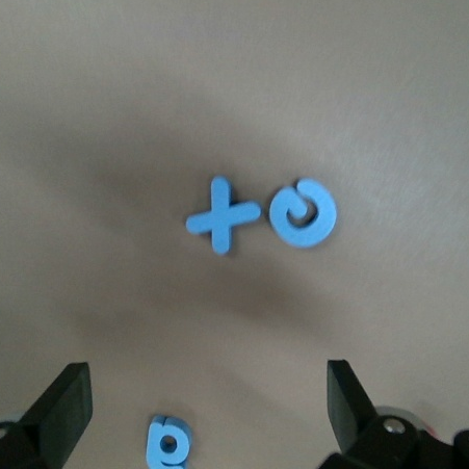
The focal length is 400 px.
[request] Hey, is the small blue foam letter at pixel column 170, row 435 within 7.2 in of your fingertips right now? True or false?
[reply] true
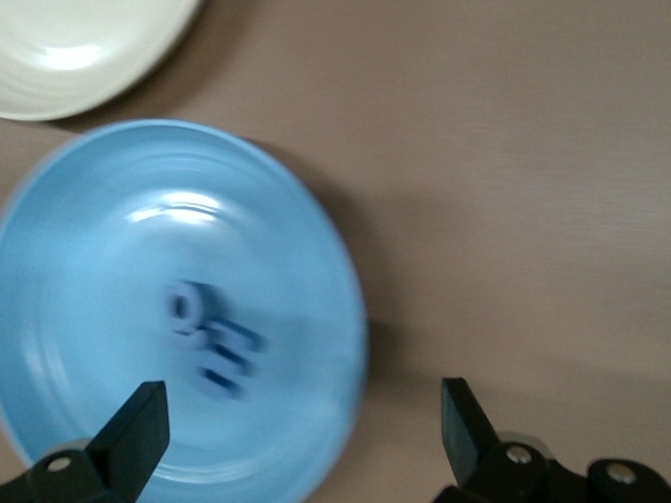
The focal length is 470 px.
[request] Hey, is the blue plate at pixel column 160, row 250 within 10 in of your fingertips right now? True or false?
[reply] true
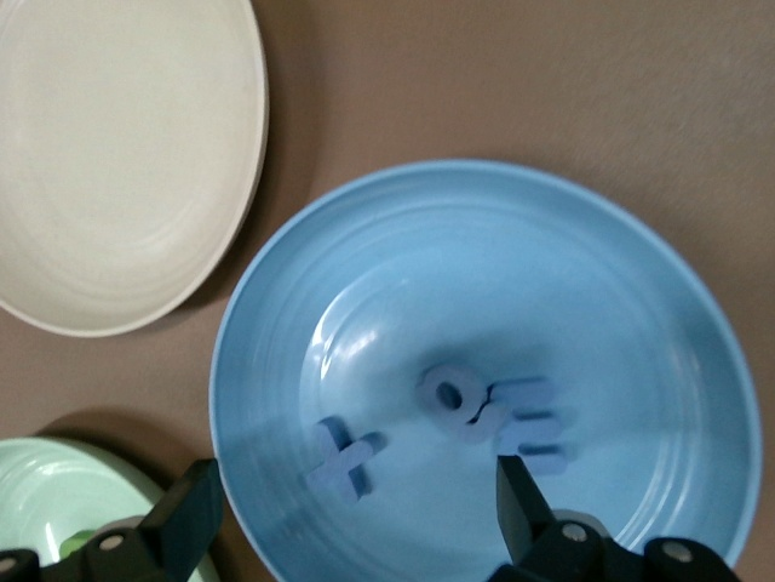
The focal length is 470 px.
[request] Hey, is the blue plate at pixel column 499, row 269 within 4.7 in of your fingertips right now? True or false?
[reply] true
